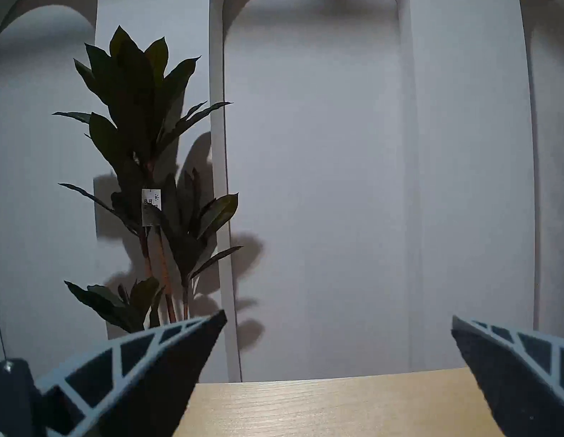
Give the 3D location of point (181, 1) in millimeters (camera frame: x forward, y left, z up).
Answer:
(1351, 415, 859)

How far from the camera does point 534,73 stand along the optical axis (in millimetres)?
1413

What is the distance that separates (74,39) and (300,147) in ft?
3.927

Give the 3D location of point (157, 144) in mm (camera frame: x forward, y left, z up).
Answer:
(1236, 432, 255)

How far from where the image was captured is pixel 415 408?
342mm

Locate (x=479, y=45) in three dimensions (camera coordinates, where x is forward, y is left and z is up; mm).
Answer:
(1259, -790, 719)

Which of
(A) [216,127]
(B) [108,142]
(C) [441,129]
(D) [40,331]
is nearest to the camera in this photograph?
(B) [108,142]

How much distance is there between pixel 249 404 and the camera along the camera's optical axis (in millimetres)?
393

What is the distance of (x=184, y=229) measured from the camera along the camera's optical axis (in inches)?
51.35

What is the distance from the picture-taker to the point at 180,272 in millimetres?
1324

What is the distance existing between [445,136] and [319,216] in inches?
24.60

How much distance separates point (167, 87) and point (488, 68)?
1.222 m

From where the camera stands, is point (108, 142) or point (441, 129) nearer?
point (108, 142)

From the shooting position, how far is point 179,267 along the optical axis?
1309mm

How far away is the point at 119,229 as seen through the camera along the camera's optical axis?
142.8 centimetres

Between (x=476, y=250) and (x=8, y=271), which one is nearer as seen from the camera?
(x=476, y=250)

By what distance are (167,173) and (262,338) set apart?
2.690 feet

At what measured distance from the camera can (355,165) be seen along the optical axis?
59.04 inches

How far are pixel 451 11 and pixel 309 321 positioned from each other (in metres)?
1.466

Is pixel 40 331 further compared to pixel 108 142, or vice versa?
pixel 40 331

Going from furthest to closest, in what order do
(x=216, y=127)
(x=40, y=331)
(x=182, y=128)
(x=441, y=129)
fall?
(x=40, y=331) > (x=216, y=127) > (x=441, y=129) > (x=182, y=128)

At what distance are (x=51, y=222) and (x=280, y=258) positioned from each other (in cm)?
107.6

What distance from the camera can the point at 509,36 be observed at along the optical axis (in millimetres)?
1241
